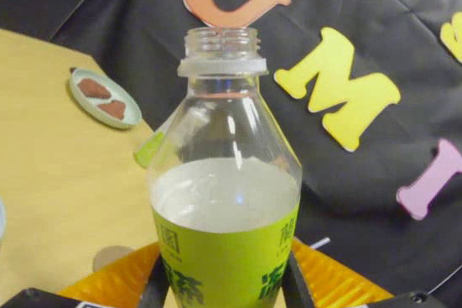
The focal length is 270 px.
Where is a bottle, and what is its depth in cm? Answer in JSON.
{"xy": [224, 167], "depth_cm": 8.9}
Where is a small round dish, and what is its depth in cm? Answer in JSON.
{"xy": [90, 102], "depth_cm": 49.0}
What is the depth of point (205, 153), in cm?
9.0
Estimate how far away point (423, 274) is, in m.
0.616
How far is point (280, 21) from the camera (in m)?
0.745
